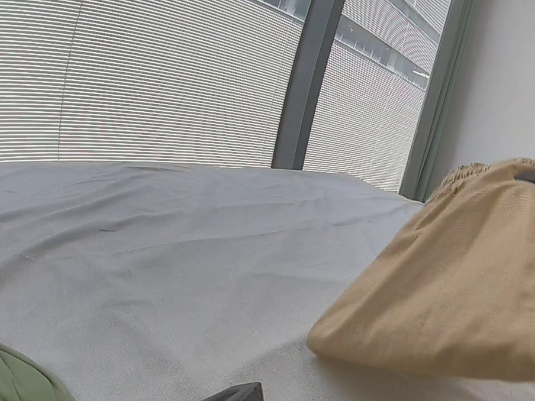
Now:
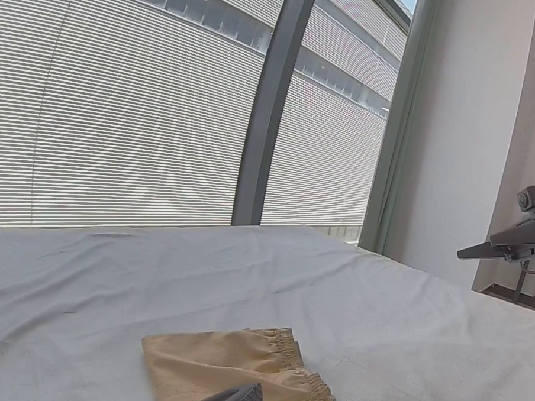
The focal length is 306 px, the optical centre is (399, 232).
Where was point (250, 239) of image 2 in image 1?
[297, 180]
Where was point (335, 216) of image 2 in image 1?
[375, 170]
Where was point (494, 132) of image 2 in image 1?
out of view
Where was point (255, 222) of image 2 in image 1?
[299, 171]
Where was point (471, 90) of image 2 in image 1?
[519, 48]
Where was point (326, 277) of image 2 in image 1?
[380, 218]
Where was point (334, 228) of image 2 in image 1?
[373, 186]
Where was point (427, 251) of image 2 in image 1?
hidden
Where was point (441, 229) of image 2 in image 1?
hidden
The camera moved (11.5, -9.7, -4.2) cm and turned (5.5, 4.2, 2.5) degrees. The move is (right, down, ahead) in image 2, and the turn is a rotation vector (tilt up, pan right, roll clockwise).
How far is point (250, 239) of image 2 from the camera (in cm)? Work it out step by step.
Match in image 1: (297, 180)
Lens distortion: too large to triangulate
Depth by eye ≈ 120.1 cm
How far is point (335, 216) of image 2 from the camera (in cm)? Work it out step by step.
Match in image 1: (375, 170)
Lens distortion: small
Corrected for the turn = (375, 170) rotated by (-5.5, -4.2, -2.5) degrees = (351, 201)
Parallax in x = 351 - 335 = 16 px
Pixels from centre = 351 - 399 = -48 px
Depth = (focal length × move right - pixels from centre × move ahead) / parallax = (306 × 11.5 - (-48) × (-4.2)) / 16 = (3519 - 201.6) / 16 = 3317.4 / 16 = 207.3 cm
